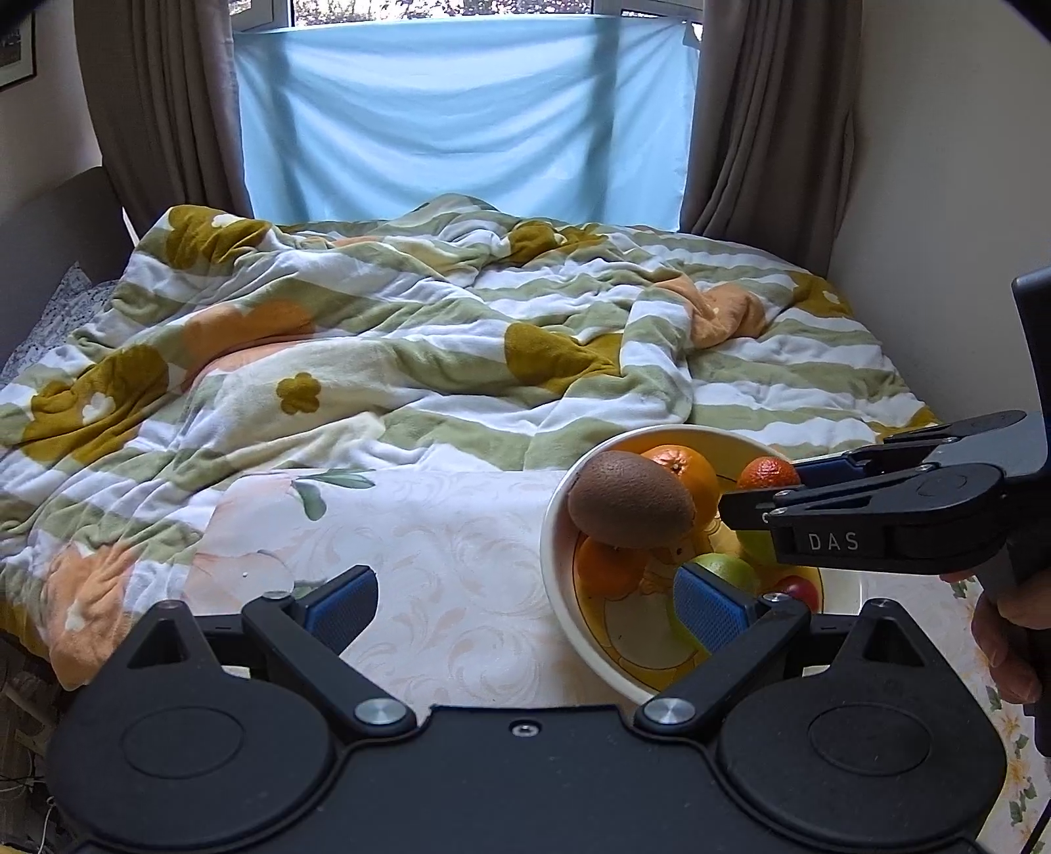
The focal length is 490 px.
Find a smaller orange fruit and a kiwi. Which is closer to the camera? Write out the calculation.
Smaller orange fruit: at (607, 570), depth ≈ 24.3 cm
Kiwi: at (625, 499), depth ≈ 22.1 cm
Comparison: 22.1 < 24.3
Answer: kiwi
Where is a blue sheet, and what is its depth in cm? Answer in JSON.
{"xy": [559, 117], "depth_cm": 109.2}
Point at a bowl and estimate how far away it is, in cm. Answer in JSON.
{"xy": [629, 638], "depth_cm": 24.1}
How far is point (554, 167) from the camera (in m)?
1.199
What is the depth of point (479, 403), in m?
0.649
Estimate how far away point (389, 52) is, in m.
0.924
